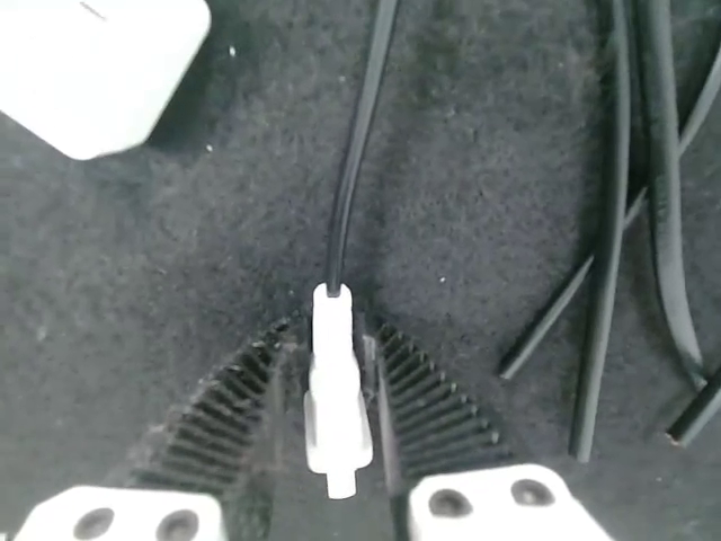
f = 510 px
1. Measure the two-prong plug at pixel (334, 406) to the surface at (588, 157), straight line. [cm]
7.4 cm
2. which of the surface at (177, 32) and the two-prong plug at pixel (334, 406) does the camera see from farther away
I'd go with the two-prong plug at pixel (334, 406).
3. What is the direct line distance between the surface at (188, 175) and the surface at (575, 327)? [cm]
Approximately 9.4 cm.
4. Roughly how far is the surface at (177, 32) from the surface at (260, 239) in the actual scene? [cm]
Best guess: 4.2 cm.
5. Give me the range from the camera to the surface at (188, 175). [cm]
Its depth is about 10.3 cm.
